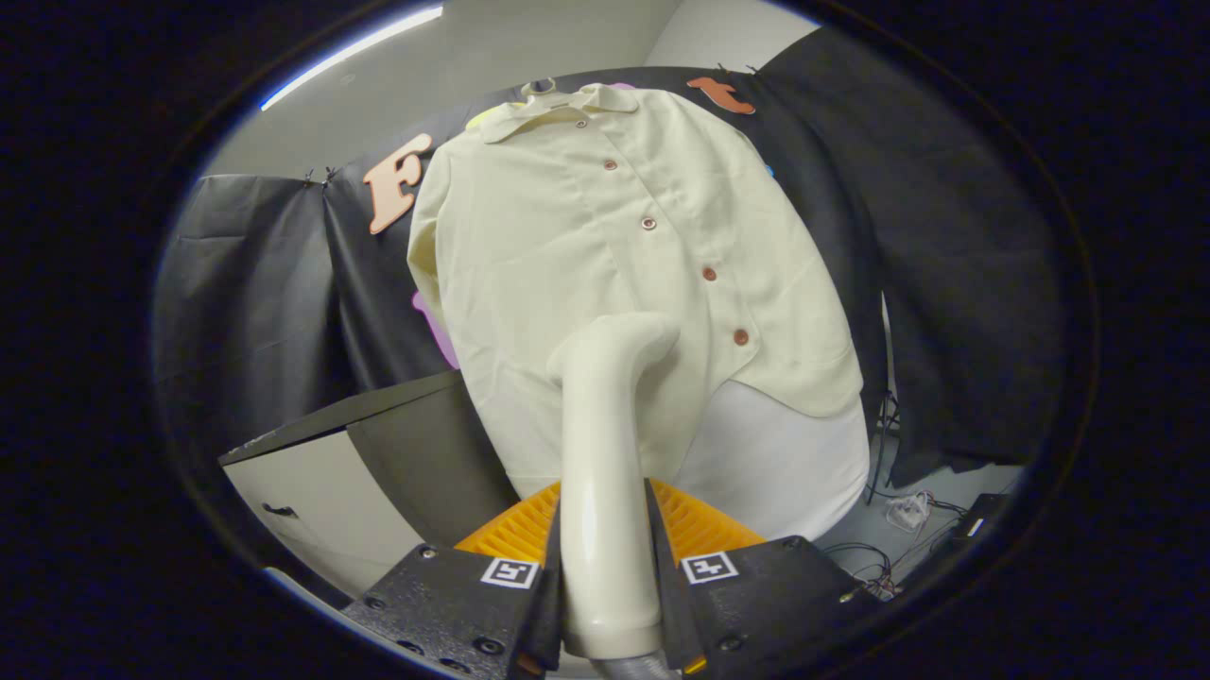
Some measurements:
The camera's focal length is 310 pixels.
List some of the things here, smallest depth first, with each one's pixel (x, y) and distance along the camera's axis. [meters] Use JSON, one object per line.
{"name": "white ironing board", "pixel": [777, 470], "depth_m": 0.258}
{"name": "cream button-up shirt", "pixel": [550, 215], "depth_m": 0.283}

